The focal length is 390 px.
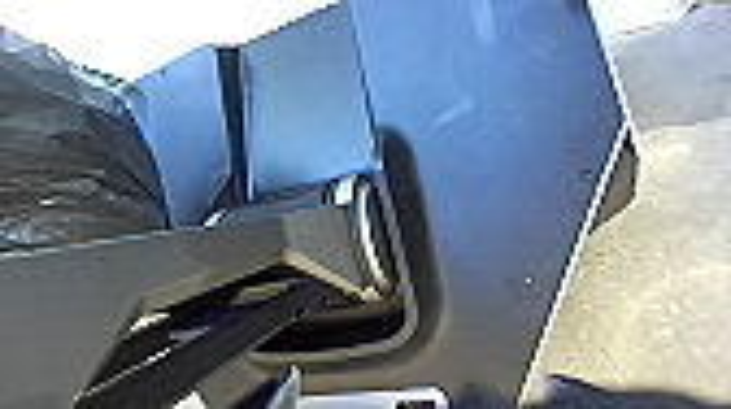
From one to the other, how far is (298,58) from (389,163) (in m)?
0.229

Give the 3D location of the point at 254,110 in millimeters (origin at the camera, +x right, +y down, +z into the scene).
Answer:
(-156, -133, 557)

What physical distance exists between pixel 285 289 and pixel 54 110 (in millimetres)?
221

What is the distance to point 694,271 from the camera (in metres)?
0.571

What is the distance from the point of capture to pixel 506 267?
14.85 inches

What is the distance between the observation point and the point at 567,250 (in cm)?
36.4

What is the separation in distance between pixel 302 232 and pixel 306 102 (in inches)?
10.97

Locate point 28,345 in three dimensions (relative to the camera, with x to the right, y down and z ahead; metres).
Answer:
(-0.110, 0.046, 0.128)

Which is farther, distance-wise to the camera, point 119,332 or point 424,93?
point 424,93

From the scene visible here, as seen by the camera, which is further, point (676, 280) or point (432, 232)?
point (676, 280)

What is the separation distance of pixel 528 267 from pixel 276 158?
338mm

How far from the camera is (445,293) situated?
1.270 ft

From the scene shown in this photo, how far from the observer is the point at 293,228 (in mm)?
288

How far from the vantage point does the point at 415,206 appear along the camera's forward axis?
40.6 cm

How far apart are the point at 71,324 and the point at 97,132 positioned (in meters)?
0.230

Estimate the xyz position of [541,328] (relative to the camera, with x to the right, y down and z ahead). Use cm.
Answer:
(16.3, 11.5, 36.1)

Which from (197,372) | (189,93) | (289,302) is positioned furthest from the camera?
(189,93)

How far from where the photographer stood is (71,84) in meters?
0.324

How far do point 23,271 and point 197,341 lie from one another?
0.098 metres

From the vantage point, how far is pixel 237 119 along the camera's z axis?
21.68 inches

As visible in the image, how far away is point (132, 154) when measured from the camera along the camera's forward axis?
34.2 cm

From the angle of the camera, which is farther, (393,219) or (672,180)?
(672,180)

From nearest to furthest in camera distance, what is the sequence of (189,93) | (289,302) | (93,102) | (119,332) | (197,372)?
(119,332) → (197,372) → (289,302) → (93,102) → (189,93)
